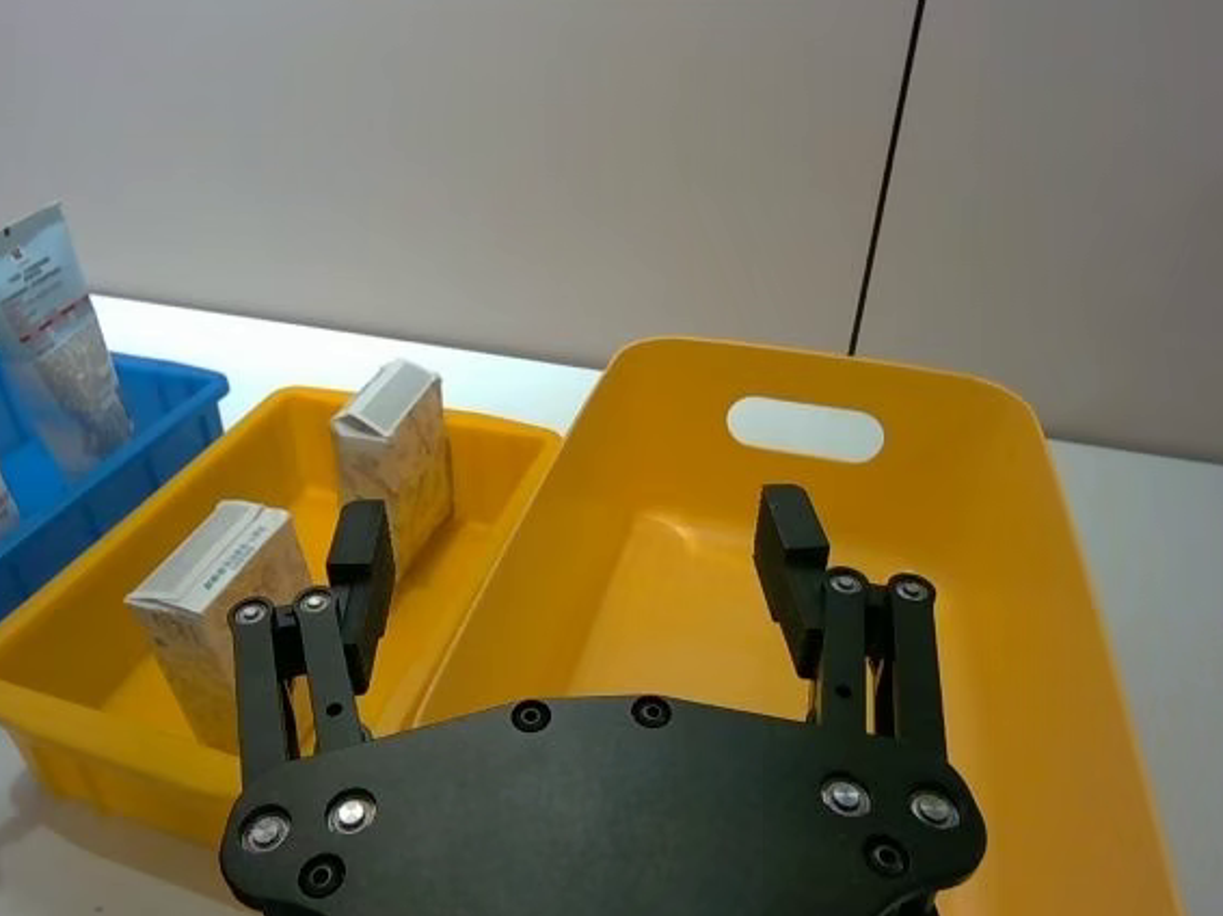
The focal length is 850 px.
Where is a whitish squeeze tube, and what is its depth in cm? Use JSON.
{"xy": [52, 327], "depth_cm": 45.6}
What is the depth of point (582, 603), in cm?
43.8
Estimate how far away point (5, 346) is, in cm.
44.1
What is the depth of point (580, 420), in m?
0.415
